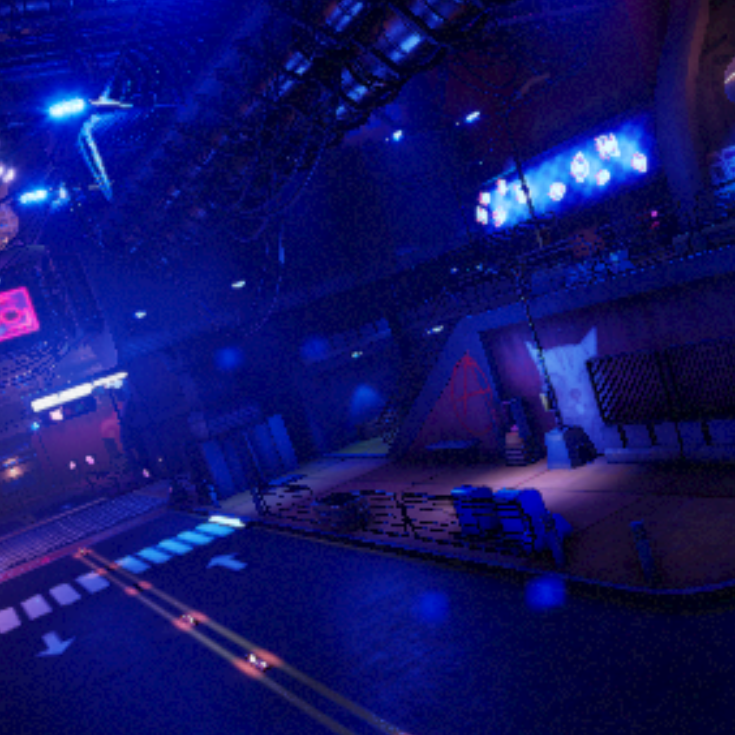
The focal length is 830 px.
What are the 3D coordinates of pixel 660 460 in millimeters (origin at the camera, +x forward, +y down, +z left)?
(20385, 2385, -7204)

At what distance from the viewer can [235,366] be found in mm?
40224

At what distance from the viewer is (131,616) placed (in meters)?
23.3

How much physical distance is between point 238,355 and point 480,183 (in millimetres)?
15717

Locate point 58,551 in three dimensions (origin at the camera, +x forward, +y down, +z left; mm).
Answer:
(39576, 9086, 14969)

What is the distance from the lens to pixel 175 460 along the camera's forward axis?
55733 mm

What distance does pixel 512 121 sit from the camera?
137 ft

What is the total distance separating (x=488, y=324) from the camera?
2521cm

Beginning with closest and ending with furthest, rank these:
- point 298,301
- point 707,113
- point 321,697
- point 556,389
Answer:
point 321,697, point 556,389, point 707,113, point 298,301

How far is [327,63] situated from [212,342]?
798 inches

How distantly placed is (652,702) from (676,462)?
10391mm

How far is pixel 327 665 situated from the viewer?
15.2m

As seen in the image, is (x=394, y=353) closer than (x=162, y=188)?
No

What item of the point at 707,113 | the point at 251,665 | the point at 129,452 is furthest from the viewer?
the point at 129,452

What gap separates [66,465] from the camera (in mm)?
73791

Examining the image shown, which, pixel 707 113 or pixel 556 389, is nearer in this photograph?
pixel 556 389

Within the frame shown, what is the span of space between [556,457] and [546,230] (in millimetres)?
6364

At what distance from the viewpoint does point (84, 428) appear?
75727 millimetres

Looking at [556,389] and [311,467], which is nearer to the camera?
[556,389]

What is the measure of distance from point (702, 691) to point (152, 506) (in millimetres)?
37202

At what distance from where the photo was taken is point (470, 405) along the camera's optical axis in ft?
89.9

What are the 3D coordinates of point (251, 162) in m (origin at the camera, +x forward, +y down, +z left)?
(24.21, -5.57, 3.26)

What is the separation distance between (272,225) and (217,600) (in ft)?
73.8
